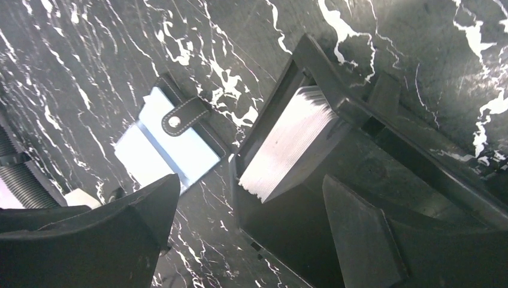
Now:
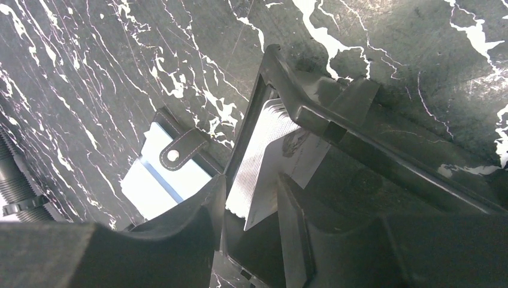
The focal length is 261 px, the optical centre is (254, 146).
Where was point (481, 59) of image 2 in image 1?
[475, 58]
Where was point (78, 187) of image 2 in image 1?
[65, 147]
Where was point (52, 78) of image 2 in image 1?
[45, 30]
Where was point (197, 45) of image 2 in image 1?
[209, 13]
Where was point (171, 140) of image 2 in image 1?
[172, 106]
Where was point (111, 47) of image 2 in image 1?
[116, 4]
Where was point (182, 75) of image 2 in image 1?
[189, 42]
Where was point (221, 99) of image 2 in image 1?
[227, 71]
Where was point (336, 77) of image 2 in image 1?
[342, 61]
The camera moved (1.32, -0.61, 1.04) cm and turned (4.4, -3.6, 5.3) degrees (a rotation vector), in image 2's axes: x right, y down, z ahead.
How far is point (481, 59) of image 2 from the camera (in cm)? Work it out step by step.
Same point in image 1: (475, 58)
Lens distortion: small
With the camera's turn undone = (475, 58) rotated by (-4.4, 3.6, -5.3) degrees = (490, 54)
Disparity in x = 490 − 481 = 9 px, too small to triangulate
Estimated depth ≈ 12.5 cm
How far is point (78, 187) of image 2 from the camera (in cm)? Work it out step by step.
Same point in image 1: (65, 147)
Lens distortion: small
With the camera's turn undone = (65, 147) rotated by (-4.4, 3.6, -5.3) degrees = (90, 183)
Disparity in x = 90 − 78 = 12 px
Pixels from centre = 90 − 254 = -164 px
Depth = (focal length × move right − pixels from centre × move ahead) ÷ disparity = (261 × 1.32 − (-164) × 1.04) ÷ 12 = (344.52 − (-170.56)) ÷ 12 = 515.08 ÷ 12 = 42.9 cm
